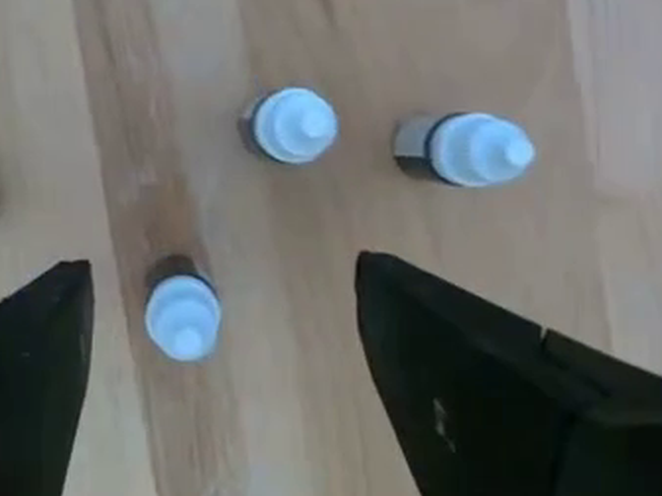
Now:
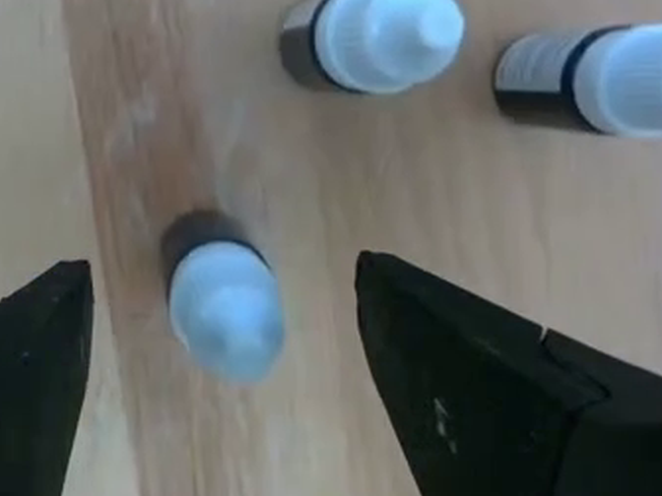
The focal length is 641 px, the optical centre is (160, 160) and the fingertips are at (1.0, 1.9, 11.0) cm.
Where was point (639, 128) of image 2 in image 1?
[470, 181]
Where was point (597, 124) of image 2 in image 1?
[447, 179]
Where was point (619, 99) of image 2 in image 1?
[452, 162]
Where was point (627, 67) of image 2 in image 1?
[453, 142]
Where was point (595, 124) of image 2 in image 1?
[446, 179]
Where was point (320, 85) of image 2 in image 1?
[264, 157]
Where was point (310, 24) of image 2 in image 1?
[251, 119]
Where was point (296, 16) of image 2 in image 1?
[245, 113]
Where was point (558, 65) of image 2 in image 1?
[422, 140]
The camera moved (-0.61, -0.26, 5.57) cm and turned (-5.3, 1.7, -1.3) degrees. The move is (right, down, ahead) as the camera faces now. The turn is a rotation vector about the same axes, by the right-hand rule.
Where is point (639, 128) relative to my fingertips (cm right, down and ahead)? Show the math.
Same point in image 1: (470, 181)
Lens distortion: small
Corrected for the turn = (470, 181) rotated by (5.3, -1.7, 1.3) degrees = (447, 129)
Disparity in x = 447 − 639 = -192 px
Pixels from centre = 447 − 160 = 287 px
Depth = (focal length × move right − pixels from centre × move ahead) ÷ disparity = (641 × (-0.61) − 287 × 5.57) ÷ (-192) = (-391.01 − 1598.59) ÷ (-192) = -1989.6 ÷ (-192) = 10.4 cm
Right of the camera = (x − centre x) × depth ÷ focal length = (639 − 160) × 10.4 ÷ 641 = 7.8 cm
Down from the camera = (y − centre y) × depth ÷ focal length = (128 − 160) × 10.4 ÷ 641 = -0.5 cm
From the fingertips = (right, down, depth) − fingertips = (7.8, -0.5, 10.4) − (1.0, 1.9, 11.0) = (6.8, -2.4, -0.6) cm
If I closed now, would that point be between the fingertips? no
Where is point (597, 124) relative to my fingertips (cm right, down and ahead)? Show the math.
Same point in image 1: (447, 179)
Lens distortion: small
Corrected for the turn = (447, 179) rotated by (5.3, -1.7, 1.3) degrees = (425, 126)
Disparity in x = 425 − 597 = -172 px
Pixels from centre = 425 − 160 = 265 px
Depth = (focal length × move right − pixels from centre × move ahead) ÷ disparity = (641 × (-0.61) − 265 × 5.57) ÷ (-172) = (-391.01 − 1476.05) ÷ (-172) = -1867.06 ÷ (-172) = 10.9 cm
Right of the camera = (x − centre x) × depth ÷ focal length = (597 − 160) × 10.9 ÷ 641 = 7.4 cm
Down from the camera = (y − centre y) × depth ÷ focal length = (124 − 160) × 10.9 ÷ 641 = -0.6 cm
From the fingertips = (right, down, depth) − fingertips = (7.4, -0.6, 10.9) − (1.0, 1.9, 11.0) = (6.4, -2.5, -0.1) cm
If I closed now, would that point be between the fingertips? no
